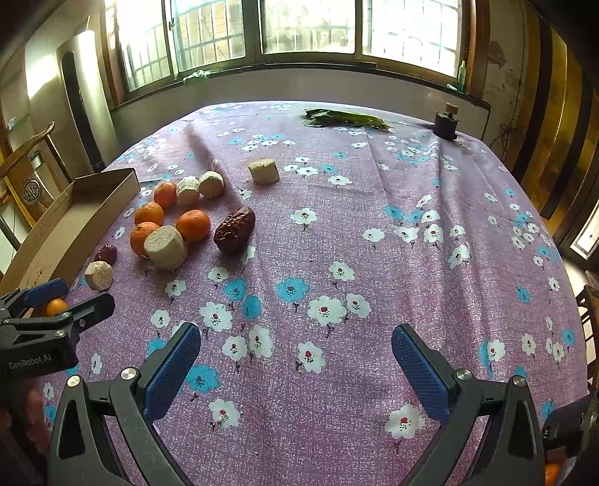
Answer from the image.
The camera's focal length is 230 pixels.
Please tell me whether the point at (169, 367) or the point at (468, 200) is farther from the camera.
The point at (468, 200)
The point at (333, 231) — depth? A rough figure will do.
210 mm
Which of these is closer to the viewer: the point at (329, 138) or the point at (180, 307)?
The point at (180, 307)
